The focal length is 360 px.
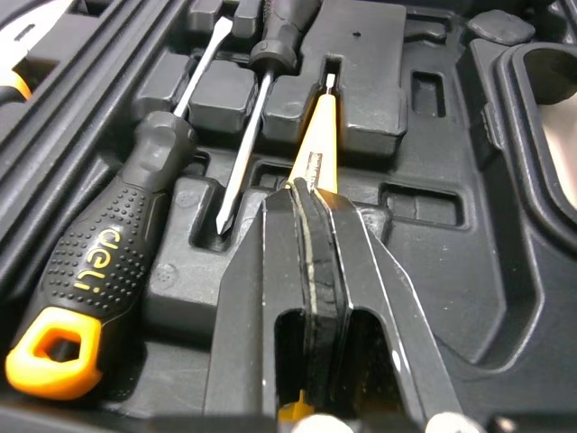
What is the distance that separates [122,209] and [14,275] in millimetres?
30

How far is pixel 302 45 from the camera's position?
0.483 feet

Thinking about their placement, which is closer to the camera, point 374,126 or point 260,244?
point 260,244

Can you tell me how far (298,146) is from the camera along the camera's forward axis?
0.129 metres

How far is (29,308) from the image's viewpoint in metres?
0.082

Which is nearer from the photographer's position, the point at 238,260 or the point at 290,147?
the point at 238,260

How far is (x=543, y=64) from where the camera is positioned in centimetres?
14.1

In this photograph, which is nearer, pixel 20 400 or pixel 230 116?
pixel 20 400

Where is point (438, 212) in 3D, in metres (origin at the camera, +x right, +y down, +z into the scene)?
(0.052, -0.001, 0.124)

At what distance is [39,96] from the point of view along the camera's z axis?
0.371 ft

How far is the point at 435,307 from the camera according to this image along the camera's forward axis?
101 millimetres

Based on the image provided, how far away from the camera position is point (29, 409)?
2.83 inches

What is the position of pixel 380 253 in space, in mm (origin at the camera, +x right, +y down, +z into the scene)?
(17, 7, 67)

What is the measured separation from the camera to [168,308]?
0.091 meters

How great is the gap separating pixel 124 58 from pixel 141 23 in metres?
0.026

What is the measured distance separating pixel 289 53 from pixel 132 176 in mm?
77

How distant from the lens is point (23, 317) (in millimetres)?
82

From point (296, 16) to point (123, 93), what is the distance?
3.18 inches

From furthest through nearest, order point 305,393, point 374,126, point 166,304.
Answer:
point 374,126 > point 166,304 > point 305,393

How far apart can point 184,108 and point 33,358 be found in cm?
9.0

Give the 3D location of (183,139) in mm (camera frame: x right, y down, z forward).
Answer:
(-35, -26, 118)

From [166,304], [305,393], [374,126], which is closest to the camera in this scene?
[305,393]

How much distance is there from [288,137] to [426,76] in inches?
3.19
